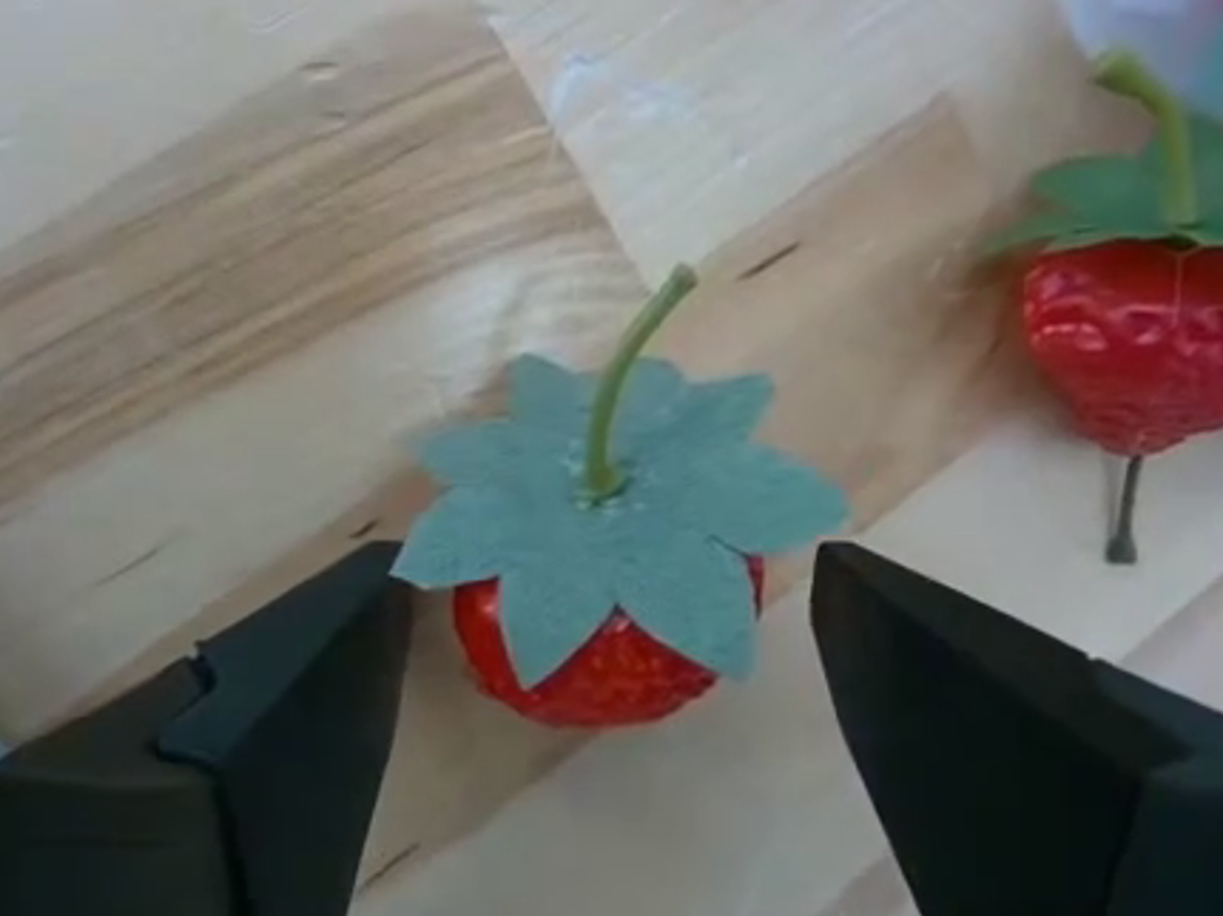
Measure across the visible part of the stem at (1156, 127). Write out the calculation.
Real size ≈ 2.0 cm
Opposite edges: (1117, 50), (1196, 205)
Apparent size = √((1196 − 1117)² + (205 − 50)²) = 174 px
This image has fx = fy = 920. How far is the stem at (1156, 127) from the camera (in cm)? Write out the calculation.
Distance from the camera = focal length × real size ÷ apparent size = 920 × 2.0 ÷ 174 = 10.6 cm
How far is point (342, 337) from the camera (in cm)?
10.6
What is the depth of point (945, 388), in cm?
12.7
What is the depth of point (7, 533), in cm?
9.9
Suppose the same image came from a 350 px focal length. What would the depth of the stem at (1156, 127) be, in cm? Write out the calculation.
Distance from the camera = focal length × real size ÷ apparent size = 350 × 2.0 ÷ 174 = 4.0 cm
